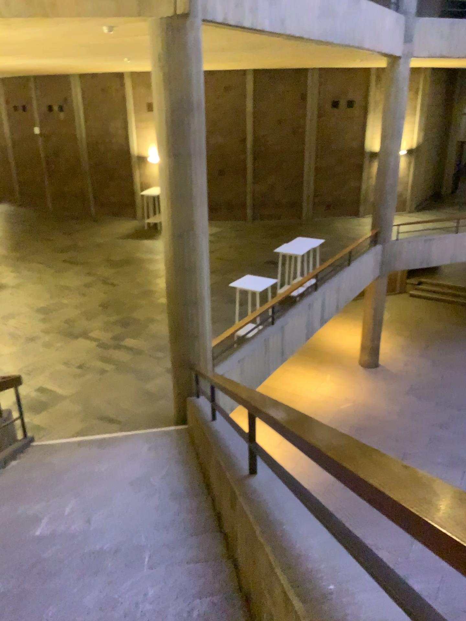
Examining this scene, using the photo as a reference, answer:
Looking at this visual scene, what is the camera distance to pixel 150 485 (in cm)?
395

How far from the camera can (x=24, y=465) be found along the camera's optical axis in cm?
484

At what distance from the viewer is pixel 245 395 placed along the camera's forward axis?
203cm

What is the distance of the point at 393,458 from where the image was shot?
1.06 metres

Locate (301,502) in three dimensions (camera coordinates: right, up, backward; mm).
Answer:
(216, -623, -1632)

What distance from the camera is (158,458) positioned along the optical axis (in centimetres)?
472

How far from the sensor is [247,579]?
6.53 ft

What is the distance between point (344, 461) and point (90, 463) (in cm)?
414

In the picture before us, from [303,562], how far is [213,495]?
1654 mm

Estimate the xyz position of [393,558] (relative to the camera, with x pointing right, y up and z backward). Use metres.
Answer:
(0.32, -0.51, -1.04)

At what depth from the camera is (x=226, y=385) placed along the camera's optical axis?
2.63m

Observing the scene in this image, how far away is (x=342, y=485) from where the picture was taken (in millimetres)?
1202

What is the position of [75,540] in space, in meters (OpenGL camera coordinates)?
(-0.91, -1.38, -3.02)

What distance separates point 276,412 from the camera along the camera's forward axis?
1719 millimetres

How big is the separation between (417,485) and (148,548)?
2370mm
